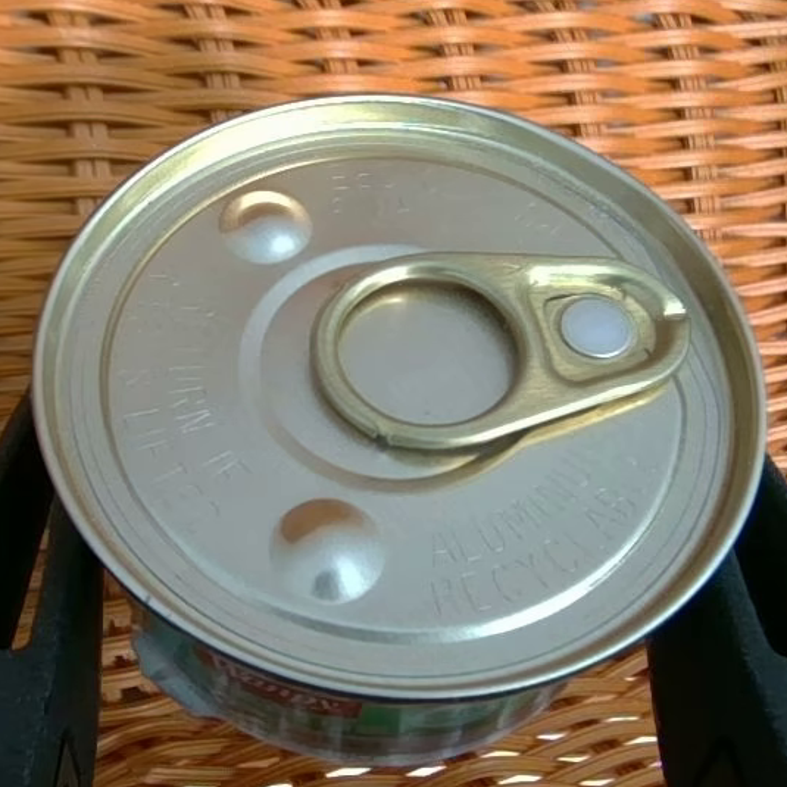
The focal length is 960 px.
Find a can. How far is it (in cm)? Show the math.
Pixel: (402, 374)
Opposite edges: (100, 557), (712, 256)
Size in the image = √((712 - 100)² + (557 - 256)²) = 682 px
True size ≈ 6.9 cm
Depth = focal length · true size / size in the image = 960 · 6.9 / 682 = 9.7 cm
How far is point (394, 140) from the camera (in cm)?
10.6
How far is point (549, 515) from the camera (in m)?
0.087
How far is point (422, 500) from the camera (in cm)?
8.8
